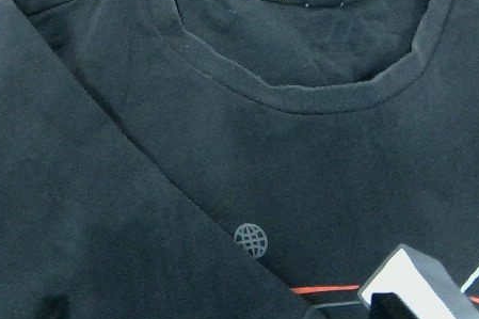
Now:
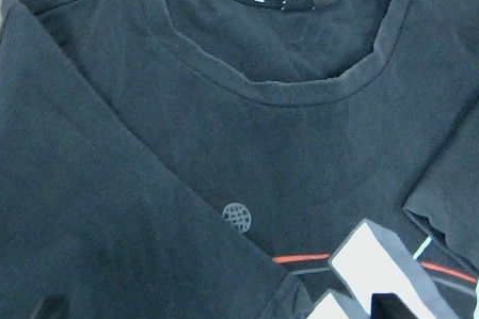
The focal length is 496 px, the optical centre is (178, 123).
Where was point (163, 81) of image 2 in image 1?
[170, 86]
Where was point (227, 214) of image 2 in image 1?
[240, 237]
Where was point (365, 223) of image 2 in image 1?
[402, 249]
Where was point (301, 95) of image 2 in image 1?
[327, 101]
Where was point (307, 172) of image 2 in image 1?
[334, 189]
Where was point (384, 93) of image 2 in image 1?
[424, 98]
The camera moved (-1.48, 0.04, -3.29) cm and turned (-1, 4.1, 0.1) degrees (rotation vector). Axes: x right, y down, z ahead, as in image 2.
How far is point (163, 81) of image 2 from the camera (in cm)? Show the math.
Match in image 1: (170, 86)
Lens distortion: small
With the camera's turn undone = (170, 86) rotated by (1, -4.1, -0.1) degrees = (134, 77)
Shift in x = 134 − 163 = -29 px
Pixels from centre = 134 − 178 = -44 px
Depth = (focal length × move right − pixels from centre × move ahead) / shift = (496 × (-1.48) − (-44) × (-3.29)) / (-29) = (-734.08 − 144.76) / (-29) = -878.84 / (-29) = 30.3 cm
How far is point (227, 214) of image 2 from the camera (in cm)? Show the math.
Match in image 1: (240, 237)
Lens distortion: small
With the camera's turn undone = (240, 237) rotated by (1, -4.1, -0.1) degrees = (204, 227)
Shift in x = 204 − 227 = -23 px
Pixels from centre = 204 − 178 = 26 px
Depth = (focal length × move right − pixels from centre × move ahead) / shift = (496 × (-1.48) − 26 × (-3.29)) / (-23) = (-734.08 − (-85.54)) / (-23) = -648.54 / (-23) = 28.2 cm
